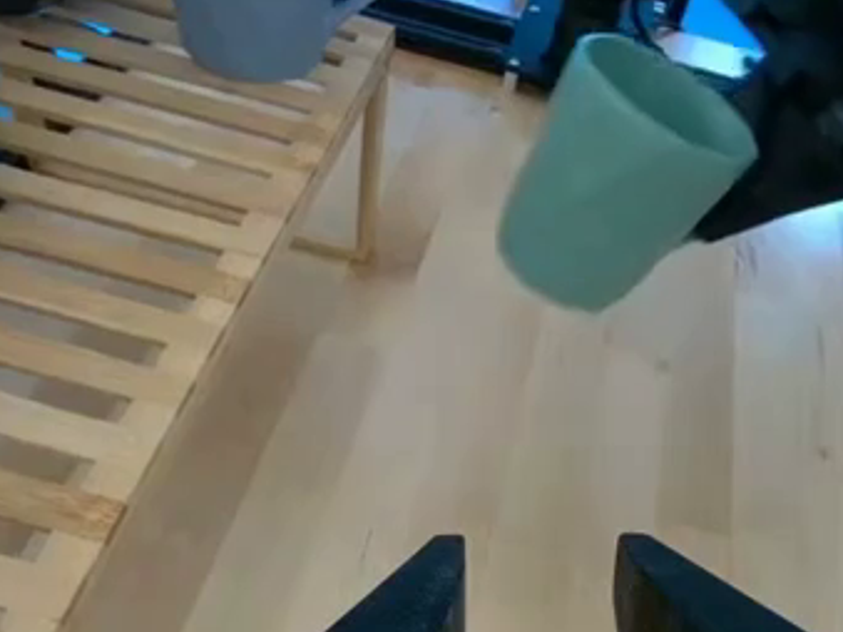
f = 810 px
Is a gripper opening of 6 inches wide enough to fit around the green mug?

yes

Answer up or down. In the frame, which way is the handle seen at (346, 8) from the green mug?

up

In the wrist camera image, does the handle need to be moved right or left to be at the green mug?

right

